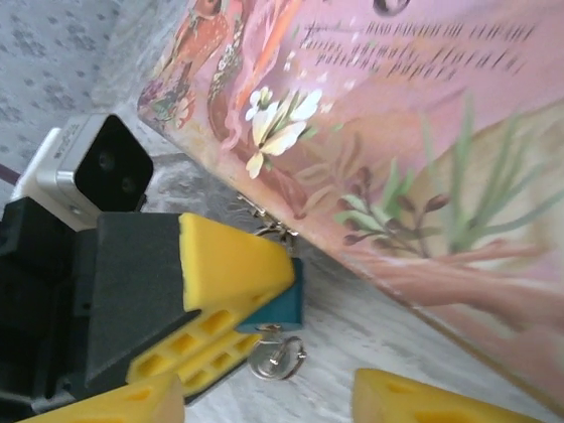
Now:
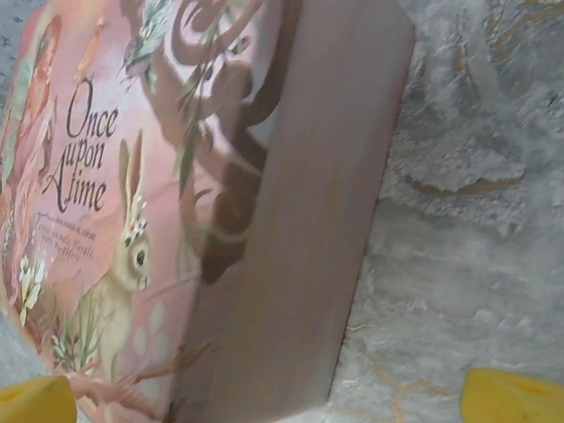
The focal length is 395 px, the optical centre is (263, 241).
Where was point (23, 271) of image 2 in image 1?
[257, 107]
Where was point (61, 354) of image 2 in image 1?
[376, 225]
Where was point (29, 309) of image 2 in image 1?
[272, 156]
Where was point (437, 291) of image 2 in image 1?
out of view
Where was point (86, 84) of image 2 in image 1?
out of view
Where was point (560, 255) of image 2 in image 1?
out of view
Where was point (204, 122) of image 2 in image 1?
out of view
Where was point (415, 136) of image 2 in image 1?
out of view
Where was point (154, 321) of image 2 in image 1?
out of view
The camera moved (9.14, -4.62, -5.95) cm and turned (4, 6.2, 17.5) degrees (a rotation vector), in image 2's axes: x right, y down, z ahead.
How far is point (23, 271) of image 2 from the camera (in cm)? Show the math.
In image 1: (257, 107)
Lens distortion: small
Without the rotation = (257, 107) rotated by (-4, -6.2, -17.5) degrees = (179, 150)
Parallax in x = 179 − 23 = 156 px
Pixels from centre = 179 − 263 = -84 px
Depth = (focal length × move right − pixels from centre × move ahead) ÷ parallax = (395 × 9.14 − (-84) × (-5.95)) ÷ 156 = (3610.3 − 499.8) ÷ 156 = 3110.5 ÷ 156 = 19.9 cm
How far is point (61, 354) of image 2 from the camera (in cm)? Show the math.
In image 1: (376, 225)
Lens distortion: small
Without the rotation = (376, 225) rotated by (-4, -6.2, -17.5) degrees = (326, 226)
Parallax in x = 326 − 61 = 265 px
Pixels from centre = 326 − 263 = 63 px
Depth = (focal length × move right − pixels from centre × move ahead) ÷ parallax = (395 × 9.14 − 63 × (-5.95)) ÷ 265 = (3610.3 − (-374.85)) ÷ 265 = 3985.15 ÷ 265 = 15.0 cm
